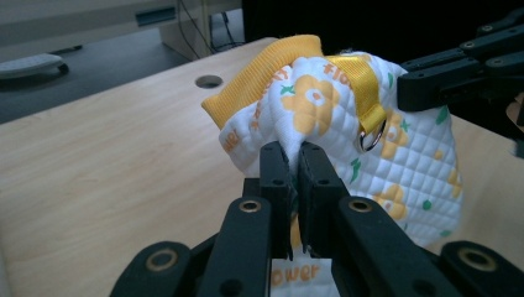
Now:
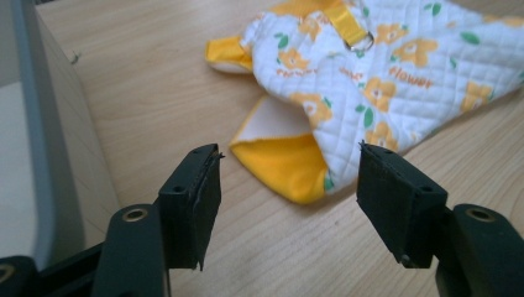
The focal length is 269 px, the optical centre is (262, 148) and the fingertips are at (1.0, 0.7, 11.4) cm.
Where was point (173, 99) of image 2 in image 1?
[88, 231]
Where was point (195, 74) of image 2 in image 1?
[112, 204]
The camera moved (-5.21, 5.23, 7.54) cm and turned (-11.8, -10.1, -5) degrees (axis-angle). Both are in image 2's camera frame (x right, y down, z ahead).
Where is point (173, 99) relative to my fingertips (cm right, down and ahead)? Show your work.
Same point in image 1: (88, 231)
Lens distortion: small
Corrected for the turn = (88, 231) rotated by (11.8, 10.1, 5) degrees = (150, 157)
Shift in y = 157 − 99 = 58 px
Pixels from centre = 157 − 148 = 9 px
Depth = (focal length × move down − pixels from centre × move ahead) / shift = (269 × 5.23 − 9 × 7.54) / 58 = (1406.87 − 67.86) / 58 = 1339.01 / 58 = 23.1 cm
Right of the camera = (x − centre x) × depth / focal length = (173 − 262) × 23.1 / 269 = -7.6 cm
Down from the camera = (y − centre y) × depth / focal length = (99 − 148) × 23.1 / 269 = -4.2 cm
From the fingertips = (right, down, depth) − fingertips = (-7.6, -4.2, 23.1) − (1.0, 0.7, 11.4) = (-8.6, -4.9, 11.7) cm
Is that point where the fingertips would close? no
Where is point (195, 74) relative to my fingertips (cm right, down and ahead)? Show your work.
Same point in image 1: (112, 204)
Lens distortion: small
Corrected for the turn = (112, 204) rotated by (11.8, 10.1, 5) degrees = (169, 136)
Shift in y = 136 − 74 = 62 px
Pixels from centre = 136 − 148 = -12 px
Depth = (focal length × move down − pixels from centre × move ahead) / shift = (269 × 5.23 − (-12) × 7.54) / 62 = (1406.87 − (-90.48)) / 62 = 1497.35 / 62 = 24.2 cm
Right of the camera = (x − centre x) × depth / focal length = (195 − 262) × 24.2 / 269 = -6.0 cm
Down from the camera = (y − centre y) × depth / focal length = (74 − 148) × 24.2 / 269 = -6.7 cm
From the fingertips = (right, down, depth) − fingertips = (-6.0, -6.7, 24.2) − (1.0, 0.7, 11.4) = (-7.0, -7.4, 12.8) cm
Is that point where the fingertips would close? no
